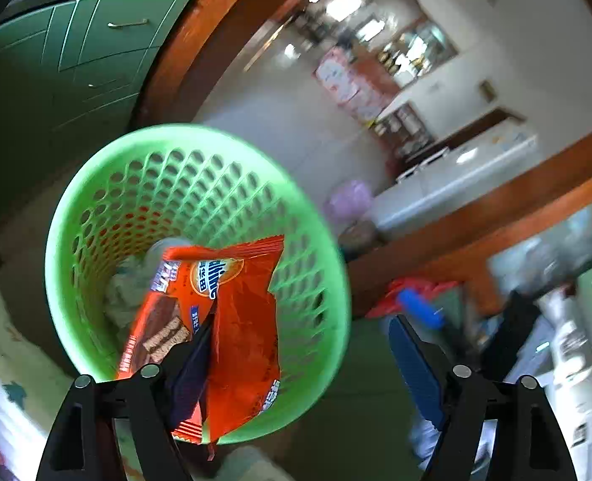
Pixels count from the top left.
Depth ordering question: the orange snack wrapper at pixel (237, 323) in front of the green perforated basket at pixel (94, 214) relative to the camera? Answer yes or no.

Yes.

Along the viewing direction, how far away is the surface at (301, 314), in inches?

Around 11.1 inches.

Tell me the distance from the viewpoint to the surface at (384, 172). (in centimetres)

Looks like 312.9 centimetres.

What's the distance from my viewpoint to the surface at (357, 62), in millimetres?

Around 3638 millimetres.

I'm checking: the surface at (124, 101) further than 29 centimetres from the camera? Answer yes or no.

Yes.

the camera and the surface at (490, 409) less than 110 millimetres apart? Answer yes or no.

Yes.

